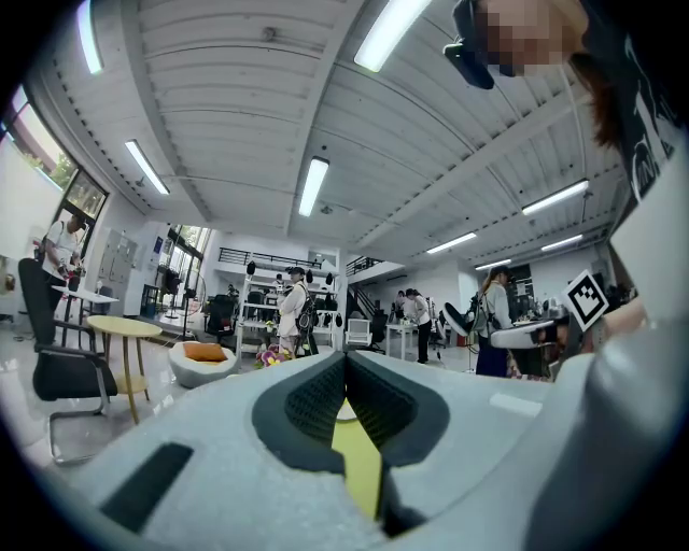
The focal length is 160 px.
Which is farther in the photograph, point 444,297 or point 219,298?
point 444,297

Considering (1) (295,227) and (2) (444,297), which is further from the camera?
(2) (444,297)

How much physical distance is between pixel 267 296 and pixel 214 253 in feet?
12.196

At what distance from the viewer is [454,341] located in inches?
177.05

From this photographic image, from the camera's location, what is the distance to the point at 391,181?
2229mm

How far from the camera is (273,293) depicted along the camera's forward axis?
311.2 cm

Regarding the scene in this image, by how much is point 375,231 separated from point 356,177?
1656mm

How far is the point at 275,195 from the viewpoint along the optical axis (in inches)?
103.04

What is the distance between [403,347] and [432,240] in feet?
8.991

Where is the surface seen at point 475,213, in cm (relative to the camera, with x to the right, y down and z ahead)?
(261.8, -115.9, 260.6)

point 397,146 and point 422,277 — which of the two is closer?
point 397,146

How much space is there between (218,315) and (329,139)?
3.592 meters

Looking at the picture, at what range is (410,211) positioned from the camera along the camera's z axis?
2683mm

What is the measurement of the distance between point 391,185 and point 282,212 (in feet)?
7.117

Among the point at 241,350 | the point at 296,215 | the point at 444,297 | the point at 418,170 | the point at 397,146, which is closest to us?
the point at 397,146

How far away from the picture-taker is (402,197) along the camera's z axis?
100.59 inches

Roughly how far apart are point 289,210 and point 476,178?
3154 mm

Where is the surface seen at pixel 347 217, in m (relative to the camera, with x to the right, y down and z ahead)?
(0.075, -1.135, 3.310)

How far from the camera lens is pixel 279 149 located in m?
1.715

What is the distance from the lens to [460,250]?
168.37 inches

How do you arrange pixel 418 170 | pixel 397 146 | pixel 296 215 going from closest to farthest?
pixel 397 146
pixel 418 170
pixel 296 215

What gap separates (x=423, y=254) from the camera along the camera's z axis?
489.3 centimetres

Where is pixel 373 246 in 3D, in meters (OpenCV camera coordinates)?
(0.850, -0.719, 4.613)
